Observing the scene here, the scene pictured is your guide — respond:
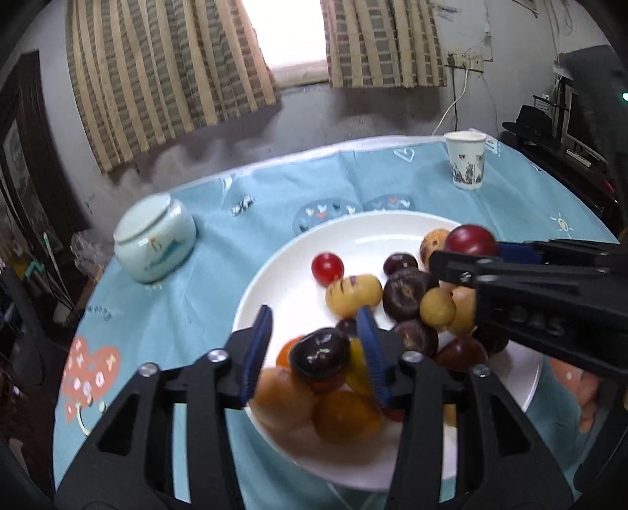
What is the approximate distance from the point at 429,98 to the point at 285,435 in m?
1.14

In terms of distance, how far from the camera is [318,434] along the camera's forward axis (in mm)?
115

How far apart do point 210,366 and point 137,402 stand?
0.03 meters

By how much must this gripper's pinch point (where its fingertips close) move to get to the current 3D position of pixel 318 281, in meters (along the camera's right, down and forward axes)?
(0.005, -0.004, 0.093)

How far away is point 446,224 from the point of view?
0.23m

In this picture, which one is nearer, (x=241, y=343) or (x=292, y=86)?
(x=241, y=343)

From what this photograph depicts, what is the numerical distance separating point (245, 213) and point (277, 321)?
0.676 feet

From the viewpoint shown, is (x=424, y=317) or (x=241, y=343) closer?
(x=241, y=343)

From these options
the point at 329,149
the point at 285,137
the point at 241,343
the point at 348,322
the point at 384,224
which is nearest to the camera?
the point at 241,343

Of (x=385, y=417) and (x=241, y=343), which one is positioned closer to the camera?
(x=241, y=343)

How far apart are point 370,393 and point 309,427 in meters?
0.05

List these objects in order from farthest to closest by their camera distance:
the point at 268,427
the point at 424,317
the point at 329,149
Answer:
1. the point at 329,149
2. the point at 424,317
3. the point at 268,427

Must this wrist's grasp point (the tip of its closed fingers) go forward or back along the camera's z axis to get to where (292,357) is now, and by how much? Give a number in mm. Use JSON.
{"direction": "back", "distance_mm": 19}

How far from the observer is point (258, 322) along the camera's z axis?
0.10 m

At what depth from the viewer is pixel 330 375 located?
0.355 ft

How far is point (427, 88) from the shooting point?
76.8cm

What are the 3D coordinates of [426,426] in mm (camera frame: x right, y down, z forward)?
(29, 45, 44)

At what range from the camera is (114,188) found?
885 mm

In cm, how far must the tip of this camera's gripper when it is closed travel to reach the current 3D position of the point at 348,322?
5.3

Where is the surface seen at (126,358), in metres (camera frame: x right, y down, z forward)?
(-0.214, 0.125, 0.192)

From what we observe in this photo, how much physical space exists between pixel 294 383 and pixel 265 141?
94.6 centimetres

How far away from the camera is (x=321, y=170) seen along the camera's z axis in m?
0.42

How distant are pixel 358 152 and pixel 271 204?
0.22 m

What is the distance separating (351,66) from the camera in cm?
65.0

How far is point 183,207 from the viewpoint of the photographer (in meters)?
0.32

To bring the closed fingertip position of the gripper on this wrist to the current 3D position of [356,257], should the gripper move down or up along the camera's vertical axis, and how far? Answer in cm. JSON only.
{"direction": "up", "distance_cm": 2.5}

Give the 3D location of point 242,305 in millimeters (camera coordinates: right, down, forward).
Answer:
(-61, 48, 194)
